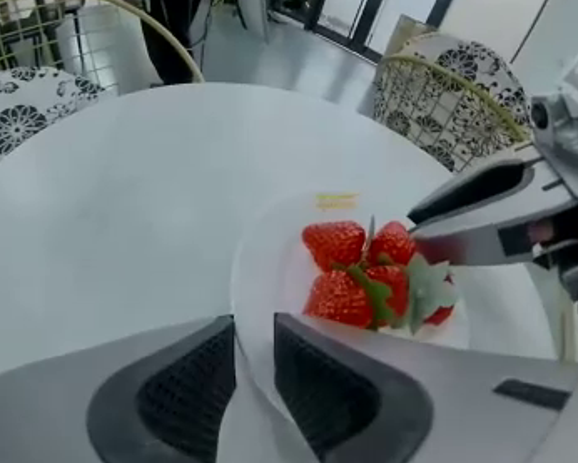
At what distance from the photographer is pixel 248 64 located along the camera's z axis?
214.8 centimetres

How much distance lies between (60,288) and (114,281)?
0.029m

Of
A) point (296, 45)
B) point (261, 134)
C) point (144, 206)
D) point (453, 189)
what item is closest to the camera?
point (144, 206)

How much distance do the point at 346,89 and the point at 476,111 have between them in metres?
2.366

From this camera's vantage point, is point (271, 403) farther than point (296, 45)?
No

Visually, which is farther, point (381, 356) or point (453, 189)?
point (453, 189)

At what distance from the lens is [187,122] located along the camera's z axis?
7.75 inches

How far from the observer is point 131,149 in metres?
0.161

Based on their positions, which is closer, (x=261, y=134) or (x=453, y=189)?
(x=453, y=189)

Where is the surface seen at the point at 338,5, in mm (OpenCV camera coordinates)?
(769, -2988, 2626)

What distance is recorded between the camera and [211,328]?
97mm

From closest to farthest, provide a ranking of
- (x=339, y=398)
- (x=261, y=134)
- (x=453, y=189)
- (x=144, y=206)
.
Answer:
(x=339, y=398) → (x=144, y=206) → (x=453, y=189) → (x=261, y=134)

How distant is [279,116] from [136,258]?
195 millimetres

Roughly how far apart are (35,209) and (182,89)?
18.3 centimetres

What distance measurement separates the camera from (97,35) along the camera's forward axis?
1383 mm

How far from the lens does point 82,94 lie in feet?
1.057

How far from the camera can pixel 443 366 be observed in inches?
2.66

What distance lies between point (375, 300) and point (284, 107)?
0.702ft

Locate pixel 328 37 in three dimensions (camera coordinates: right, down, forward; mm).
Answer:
(645, -2746, 3017)

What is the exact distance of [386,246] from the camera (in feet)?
0.486

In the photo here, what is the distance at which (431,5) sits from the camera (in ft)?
6.676

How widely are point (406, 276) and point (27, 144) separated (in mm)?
280

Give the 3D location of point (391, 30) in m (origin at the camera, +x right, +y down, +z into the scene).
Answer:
(1.348, -2.389, 2.467)
